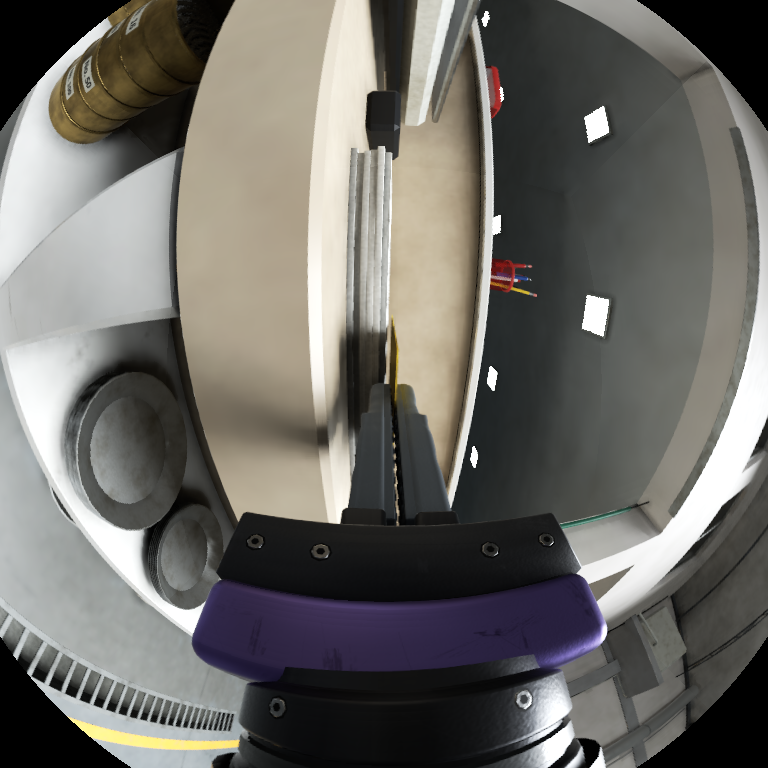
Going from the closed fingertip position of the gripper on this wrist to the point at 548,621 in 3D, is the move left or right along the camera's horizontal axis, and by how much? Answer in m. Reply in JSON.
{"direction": "right", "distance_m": 0.026}

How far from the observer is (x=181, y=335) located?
0.556 meters

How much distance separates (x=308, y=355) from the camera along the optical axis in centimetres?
10.3

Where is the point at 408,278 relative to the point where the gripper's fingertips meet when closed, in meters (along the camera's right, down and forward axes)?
(0.043, -0.212, 0.340)

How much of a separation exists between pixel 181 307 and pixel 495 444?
3.820 m

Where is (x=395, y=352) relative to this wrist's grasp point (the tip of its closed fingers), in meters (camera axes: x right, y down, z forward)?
(0.001, -0.024, -0.024)

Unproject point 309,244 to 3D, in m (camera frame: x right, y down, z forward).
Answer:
(-0.026, -0.050, 0.087)

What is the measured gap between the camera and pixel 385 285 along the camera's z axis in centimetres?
15.4

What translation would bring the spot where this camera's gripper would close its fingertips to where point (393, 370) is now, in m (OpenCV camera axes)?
(0.001, -0.015, -0.004)

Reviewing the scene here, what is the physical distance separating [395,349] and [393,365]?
0.022m

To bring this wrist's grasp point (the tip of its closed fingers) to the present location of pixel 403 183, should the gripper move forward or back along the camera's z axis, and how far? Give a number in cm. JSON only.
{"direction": "forward", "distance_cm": 26.6}

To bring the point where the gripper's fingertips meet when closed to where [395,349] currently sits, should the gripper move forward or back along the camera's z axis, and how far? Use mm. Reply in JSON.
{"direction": "back", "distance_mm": 23}

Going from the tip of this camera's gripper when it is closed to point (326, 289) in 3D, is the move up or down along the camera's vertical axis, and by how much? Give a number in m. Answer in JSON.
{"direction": "up", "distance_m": 0.045}

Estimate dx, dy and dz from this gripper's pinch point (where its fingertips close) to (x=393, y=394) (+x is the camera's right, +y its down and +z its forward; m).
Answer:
(0.001, -0.002, -0.015)

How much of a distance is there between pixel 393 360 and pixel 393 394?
26mm

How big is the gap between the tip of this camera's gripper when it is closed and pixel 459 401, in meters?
0.469

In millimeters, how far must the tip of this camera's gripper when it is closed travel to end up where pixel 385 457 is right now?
71

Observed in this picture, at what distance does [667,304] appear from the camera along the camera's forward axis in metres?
0.878

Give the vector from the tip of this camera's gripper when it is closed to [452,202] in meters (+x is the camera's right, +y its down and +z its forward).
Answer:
(0.128, -0.359, 0.278)

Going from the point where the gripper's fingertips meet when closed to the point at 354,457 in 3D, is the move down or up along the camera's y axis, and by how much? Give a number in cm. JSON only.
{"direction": "down", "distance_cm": 4.6}
